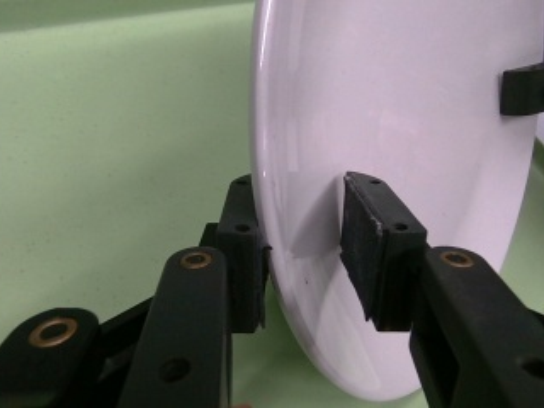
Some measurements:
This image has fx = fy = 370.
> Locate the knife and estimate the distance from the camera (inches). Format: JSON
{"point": null, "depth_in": null}
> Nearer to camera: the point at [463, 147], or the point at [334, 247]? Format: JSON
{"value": "point at [334, 247]"}
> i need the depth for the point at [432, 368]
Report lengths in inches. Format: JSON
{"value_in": 2.8}
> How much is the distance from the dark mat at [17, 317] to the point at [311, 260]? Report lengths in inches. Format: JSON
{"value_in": null}
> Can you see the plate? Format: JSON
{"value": true}
